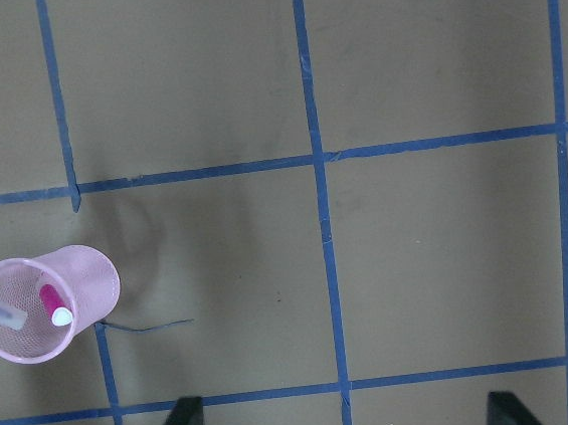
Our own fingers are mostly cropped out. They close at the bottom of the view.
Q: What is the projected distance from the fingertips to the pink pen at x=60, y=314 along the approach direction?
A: About 0.204 meters, forward only.
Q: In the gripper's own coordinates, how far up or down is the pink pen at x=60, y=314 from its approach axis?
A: It's 0.026 meters down.
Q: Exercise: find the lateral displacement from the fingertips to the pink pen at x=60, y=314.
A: Approximately 0.206 meters to the left.
